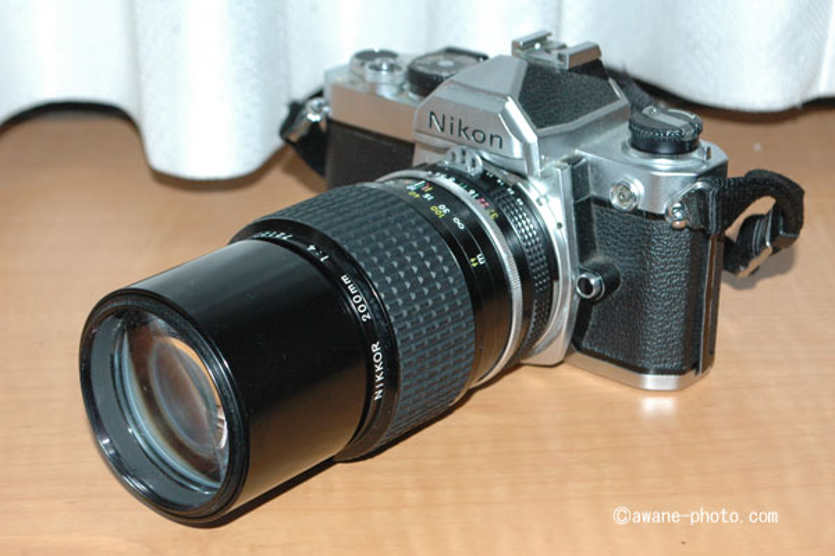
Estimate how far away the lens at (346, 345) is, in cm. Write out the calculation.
Endpoints: (97, 447), (544, 225)
True span ≈ 13.4 cm
Span in pixels = √((544 − 97)² + (447 − 225)²) = 499 px
Focal length ≈ 1900 px
Depth = focal length × true span ÷ span in pixels = 1900 × 13.4 ÷ 499 = 51.0 cm
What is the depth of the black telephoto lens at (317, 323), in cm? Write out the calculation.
Endpoints: (97, 445), (540, 224)
True span ≈ 13.3 cm
Span in pixels = √((540 − 97)² + (445 − 224)²) = 495 px
Depth = focal length × true span ÷ span in pixels = 1900 × 13.3 ÷ 495 = 51.1 cm
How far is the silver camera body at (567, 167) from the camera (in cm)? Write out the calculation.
Endpoints: (327, 178), (782, 178)
True span ≈ 13.8 cm
Span in pixels = 782 − 327 = 455 px
Depth = focal length × true span ÷ span in pixels = 1900 × 13.8 ÷ 455 = 57.6 cm
